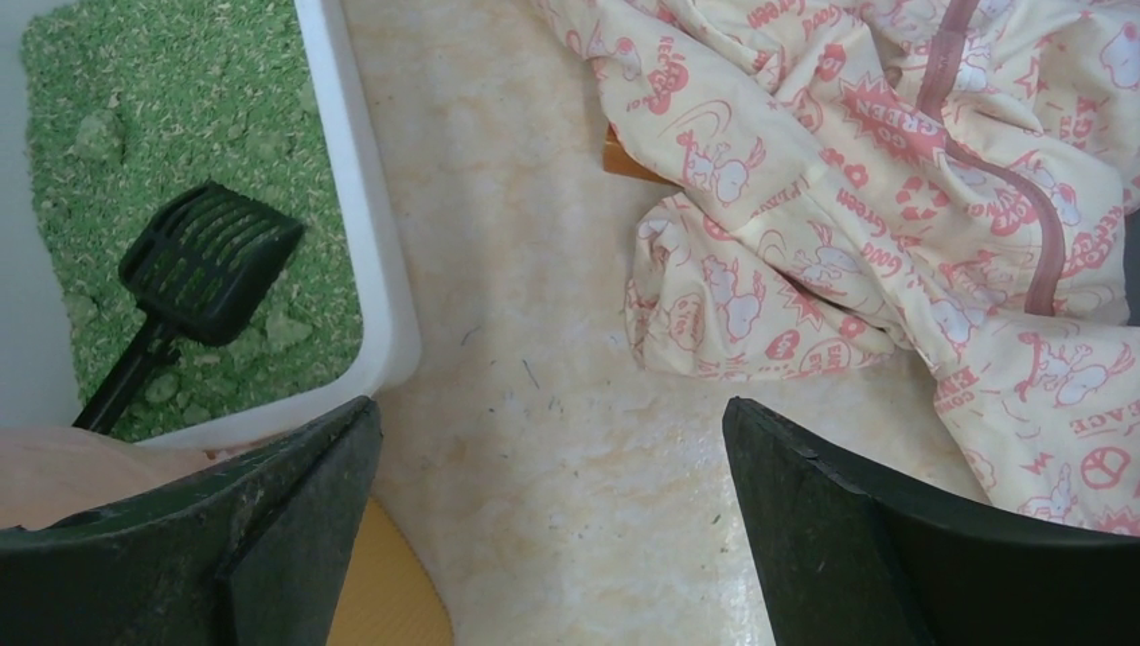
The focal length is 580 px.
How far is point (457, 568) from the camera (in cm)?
41.0
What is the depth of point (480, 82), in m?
0.466
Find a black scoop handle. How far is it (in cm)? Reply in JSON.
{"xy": [152, 353], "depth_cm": 41.7}
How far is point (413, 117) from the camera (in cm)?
46.4
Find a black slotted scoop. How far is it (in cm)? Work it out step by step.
Pixel: (203, 261)
Edge pixels: (123, 283), (222, 345)
Size in pixels = √((222 - 123)² + (345 - 283)²) = 117 px
Real size ≈ 8.7 cm
Depth = focal length × real size / size in pixels = 580 × 8.7 / 117 = 43.1 cm
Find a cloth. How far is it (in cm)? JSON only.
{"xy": [891, 140], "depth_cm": 33.2}
